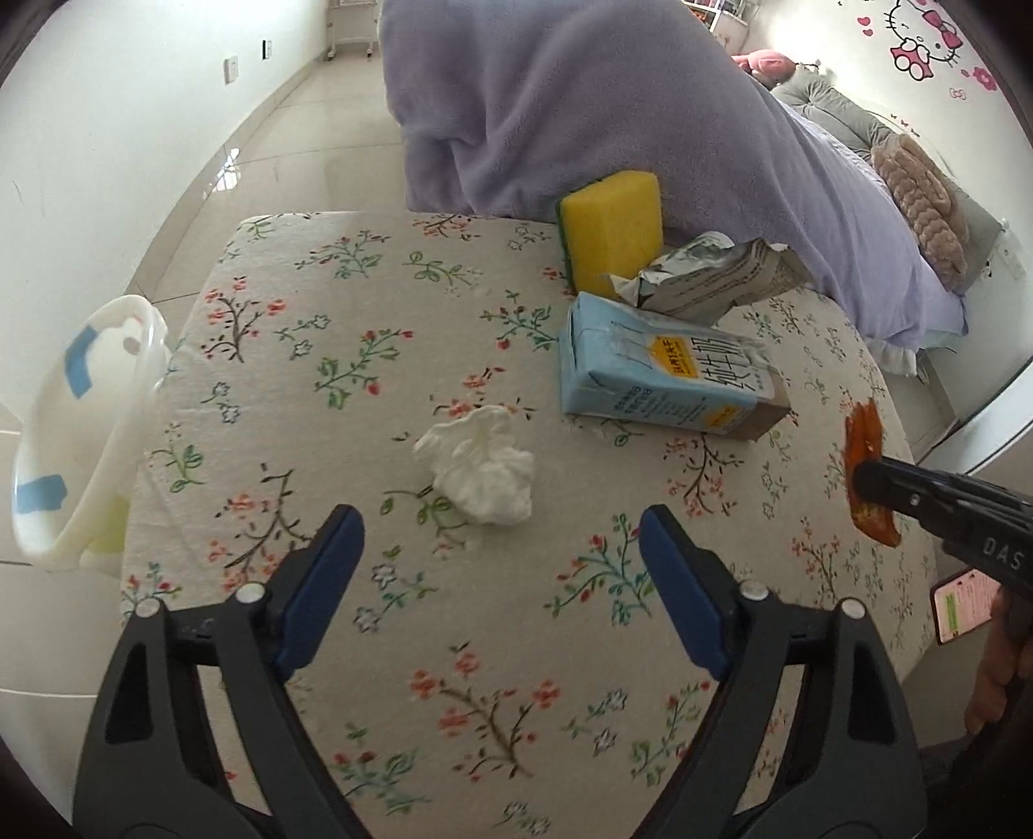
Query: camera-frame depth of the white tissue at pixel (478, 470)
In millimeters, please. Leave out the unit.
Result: 139
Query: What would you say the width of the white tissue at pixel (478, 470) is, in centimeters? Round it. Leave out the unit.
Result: 3
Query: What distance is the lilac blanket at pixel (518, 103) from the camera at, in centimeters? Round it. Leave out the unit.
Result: 21
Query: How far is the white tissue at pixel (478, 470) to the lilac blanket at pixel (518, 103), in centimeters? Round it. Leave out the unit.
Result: 23
